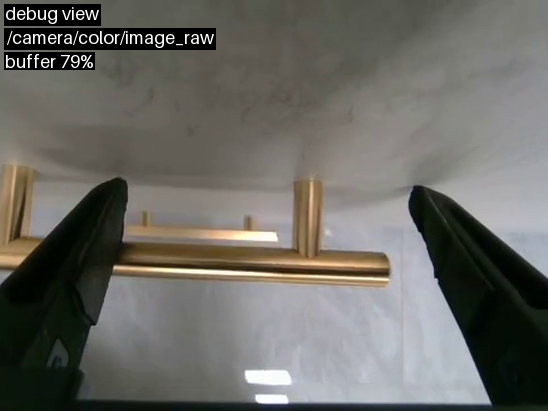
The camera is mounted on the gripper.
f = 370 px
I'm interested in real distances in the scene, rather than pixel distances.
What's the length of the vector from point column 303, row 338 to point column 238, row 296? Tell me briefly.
About 11 centimeters apart.
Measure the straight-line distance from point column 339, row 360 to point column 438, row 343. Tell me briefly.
approx 15 centimeters
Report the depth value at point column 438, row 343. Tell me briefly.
Depth: 56 centimeters.
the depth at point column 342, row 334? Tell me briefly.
54 centimeters or so.
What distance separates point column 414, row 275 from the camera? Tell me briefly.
57 centimeters, roughly.
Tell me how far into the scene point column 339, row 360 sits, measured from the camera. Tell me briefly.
Around 53 centimeters.
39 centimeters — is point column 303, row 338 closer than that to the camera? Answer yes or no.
No
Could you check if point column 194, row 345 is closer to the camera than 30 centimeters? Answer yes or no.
No
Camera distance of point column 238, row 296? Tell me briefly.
I'd say 52 centimeters.
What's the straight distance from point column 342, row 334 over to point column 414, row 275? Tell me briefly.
I'd say 14 centimeters.
